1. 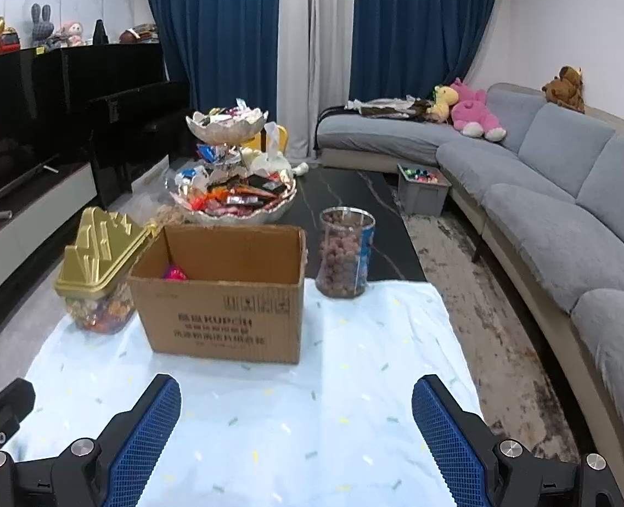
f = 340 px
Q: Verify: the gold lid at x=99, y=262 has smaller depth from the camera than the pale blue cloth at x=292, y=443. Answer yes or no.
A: No.
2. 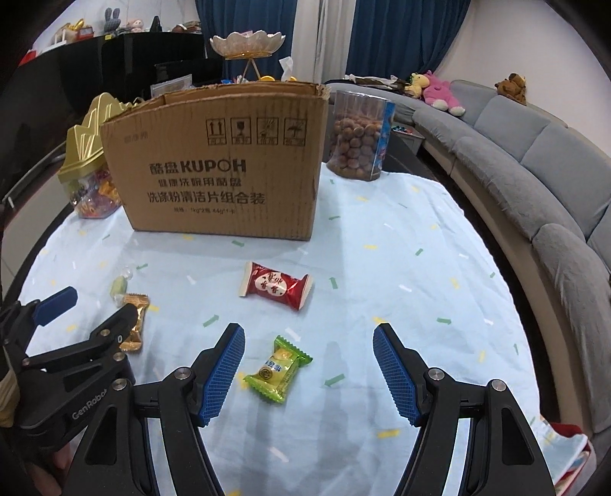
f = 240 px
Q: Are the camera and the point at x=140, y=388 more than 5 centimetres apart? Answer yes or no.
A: Yes.
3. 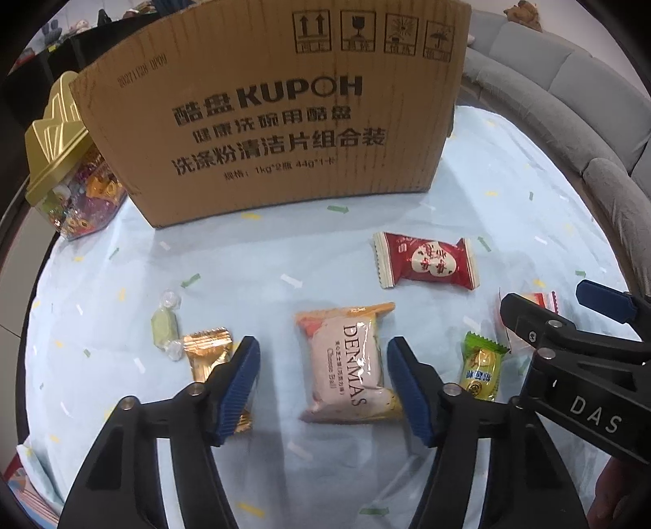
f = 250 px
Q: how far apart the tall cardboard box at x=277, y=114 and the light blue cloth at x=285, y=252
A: 8.5 centimetres.
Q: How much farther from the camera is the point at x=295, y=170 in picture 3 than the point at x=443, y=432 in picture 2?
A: 10.2 centimetres.
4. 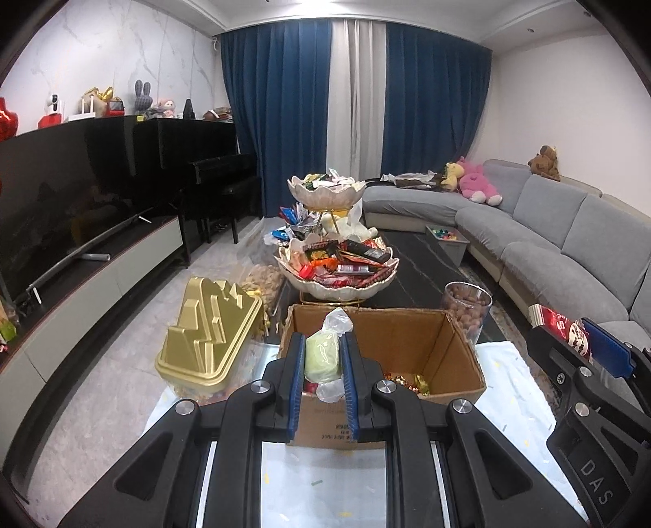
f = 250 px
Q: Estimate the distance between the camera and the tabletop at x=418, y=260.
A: 83.6 centimetres.
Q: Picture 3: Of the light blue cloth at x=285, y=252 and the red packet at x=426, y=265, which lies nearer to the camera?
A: The red packet.
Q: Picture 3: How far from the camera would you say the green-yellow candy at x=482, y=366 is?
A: 10.2 centimetres.
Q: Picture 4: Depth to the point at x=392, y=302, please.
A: 61.4 centimetres.
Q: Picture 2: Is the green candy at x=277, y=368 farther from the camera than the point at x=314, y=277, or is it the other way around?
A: The point at x=314, y=277.
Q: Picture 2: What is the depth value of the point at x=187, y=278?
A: 20.7 centimetres.
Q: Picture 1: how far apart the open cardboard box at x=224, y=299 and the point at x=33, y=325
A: 120.8 centimetres.
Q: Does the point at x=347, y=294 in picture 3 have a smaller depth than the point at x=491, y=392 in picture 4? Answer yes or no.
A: Yes.
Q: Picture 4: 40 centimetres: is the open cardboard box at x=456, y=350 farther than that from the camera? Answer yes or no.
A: No.
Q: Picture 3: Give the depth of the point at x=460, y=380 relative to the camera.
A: 11.1 centimetres.
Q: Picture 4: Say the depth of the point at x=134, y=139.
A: 112.1 centimetres.
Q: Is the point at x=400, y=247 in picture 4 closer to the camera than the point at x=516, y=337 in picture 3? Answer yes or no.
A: No.
